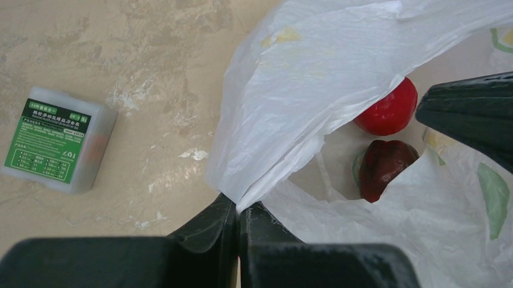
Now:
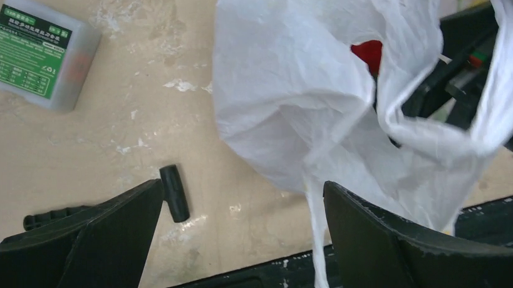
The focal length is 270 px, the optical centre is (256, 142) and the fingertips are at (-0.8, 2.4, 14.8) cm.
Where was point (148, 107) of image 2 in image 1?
[165, 179]
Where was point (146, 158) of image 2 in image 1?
[166, 230]
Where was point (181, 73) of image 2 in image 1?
[196, 142]
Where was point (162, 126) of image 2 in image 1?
[180, 197]
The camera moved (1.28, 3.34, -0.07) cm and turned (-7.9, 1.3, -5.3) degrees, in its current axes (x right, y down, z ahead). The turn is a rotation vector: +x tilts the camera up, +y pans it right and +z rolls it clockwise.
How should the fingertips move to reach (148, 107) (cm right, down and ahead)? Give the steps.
Match in image 1: (165, 179)
Lens distortion: small
With the camera's turn undone = (165, 179) rotated by (7.9, -1.3, 5.3) degrees = (157, 133)
Parallax in y = 133 - 107 = 26 px
Pixels from centre = 133 - 142 = -9 px
Depth = (focal length · move down - pixels from centre · move ahead) / parallax = (270 · 3.34 - (-9) · (-0.07)) / 26 = (901.8 - 0.63) / 26 = 901.17 / 26 = 34.7 cm
Right of the camera = (x - centre x) · depth / focal length = (148 - 256) · 34.7 / 270 = -13.9 cm
Down from the camera = (y - centre y) · depth / focal length = (107 - 142) · 34.7 / 270 = -4.5 cm
From the fingertips = (right, down, depth) - fingertips = (-13.9, -4.5, 34.7) - (-0.8, 2.4, 14.8) = (-13.1, -6.9, 19.9) cm
Would the fingertips close on that exact spot? no
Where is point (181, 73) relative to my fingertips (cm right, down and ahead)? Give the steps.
Match in image 1: (196, 142)
Lens distortion: small
With the camera's turn undone = (196, 142) rotated by (7.9, -1.3, 5.3) degrees = (191, 99)
Parallax in y = 99 - 73 = 26 px
Pixels from centre = 99 - 142 = -43 px
Depth = (focal length · move down - pixels from centre · move ahead) / parallax = (270 · 3.34 - (-43) · (-0.07)) / 26 = (901.8 - 3.01) / 26 = 898.79 / 26 = 34.6 cm
Right of the camera = (x - centre x) · depth / focal length = (181 - 256) · 34.6 / 270 = -9.6 cm
Down from the camera = (y - centre y) · depth / focal length = (73 - 142) · 34.6 / 270 = -8.8 cm
From the fingertips = (right, down, depth) - fingertips = (-9.6, -8.8, 34.6) - (-0.8, 2.4, 14.8) = (-8.8, -11.2, 19.8) cm
Would the fingertips close on that exact spot? no
